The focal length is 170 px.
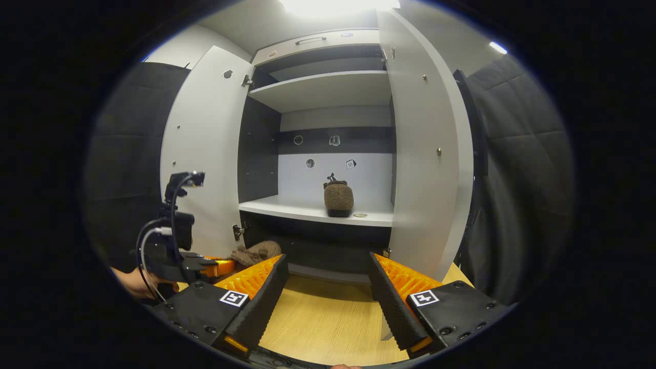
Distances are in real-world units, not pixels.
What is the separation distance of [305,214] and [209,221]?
274mm

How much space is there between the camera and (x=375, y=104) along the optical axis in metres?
0.58

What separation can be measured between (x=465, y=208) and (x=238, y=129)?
584 mm

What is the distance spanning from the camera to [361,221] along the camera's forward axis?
1.197ft

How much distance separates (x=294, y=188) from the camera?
72.5 cm

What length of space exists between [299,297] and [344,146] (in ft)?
2.13

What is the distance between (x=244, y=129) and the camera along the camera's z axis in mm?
479

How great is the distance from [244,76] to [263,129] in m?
0.27

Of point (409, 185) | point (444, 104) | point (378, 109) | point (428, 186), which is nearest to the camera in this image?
point (444, 104)

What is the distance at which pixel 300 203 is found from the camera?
1.874 ft

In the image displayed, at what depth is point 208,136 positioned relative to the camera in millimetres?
334

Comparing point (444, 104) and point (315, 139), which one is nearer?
point (444, 104)

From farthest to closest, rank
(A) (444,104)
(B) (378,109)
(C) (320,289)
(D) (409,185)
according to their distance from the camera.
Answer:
1. (B) (378,109)
2. (C) (320,289)
3. (D) (409,185)
4. (A) (444,104)

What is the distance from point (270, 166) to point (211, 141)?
1.095 ft

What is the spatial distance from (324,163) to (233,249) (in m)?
0.51

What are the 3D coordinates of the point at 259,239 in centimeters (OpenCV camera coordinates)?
(-26.6, 21.6, 55.2)

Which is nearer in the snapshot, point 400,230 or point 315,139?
point 400,230

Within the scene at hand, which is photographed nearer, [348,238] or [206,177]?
[206,177]

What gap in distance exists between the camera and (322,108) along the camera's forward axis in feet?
2.15

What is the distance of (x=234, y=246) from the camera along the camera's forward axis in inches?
16.80

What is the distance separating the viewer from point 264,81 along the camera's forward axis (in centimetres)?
50.5

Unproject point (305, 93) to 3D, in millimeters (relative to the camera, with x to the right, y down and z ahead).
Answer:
(-88, -394, 498)

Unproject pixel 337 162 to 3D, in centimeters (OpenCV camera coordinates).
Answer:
(3.5, -12.0, 66.3)
